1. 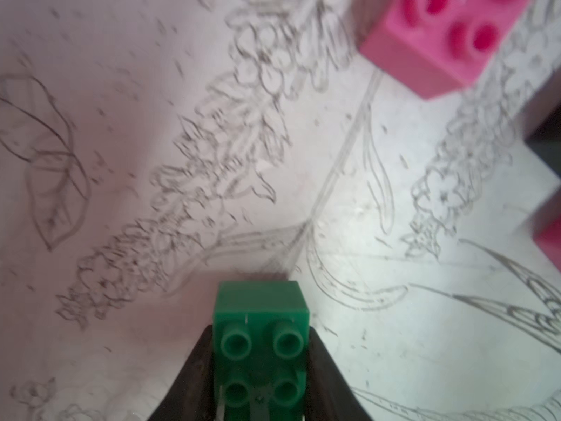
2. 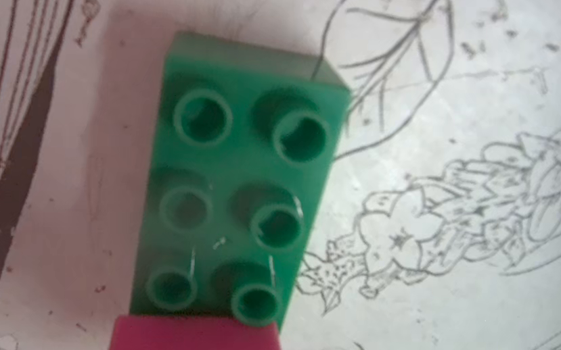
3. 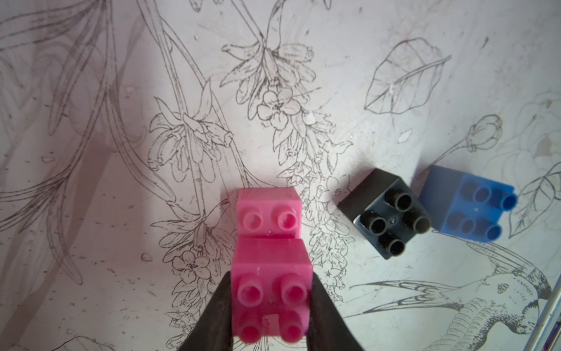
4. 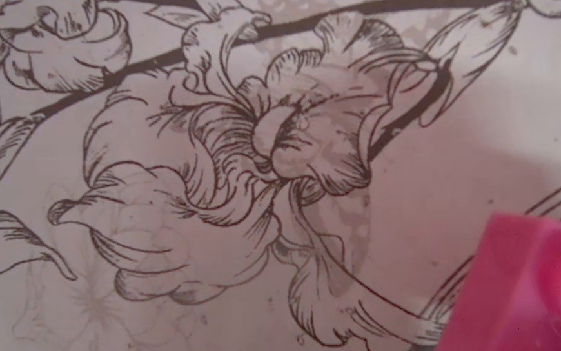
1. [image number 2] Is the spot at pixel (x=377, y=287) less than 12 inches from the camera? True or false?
True.
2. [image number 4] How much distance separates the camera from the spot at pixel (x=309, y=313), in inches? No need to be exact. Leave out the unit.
5
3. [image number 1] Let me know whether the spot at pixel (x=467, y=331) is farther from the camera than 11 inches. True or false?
False.
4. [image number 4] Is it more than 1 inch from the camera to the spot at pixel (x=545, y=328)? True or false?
True.
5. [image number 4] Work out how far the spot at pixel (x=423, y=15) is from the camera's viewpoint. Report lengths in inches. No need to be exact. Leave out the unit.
5
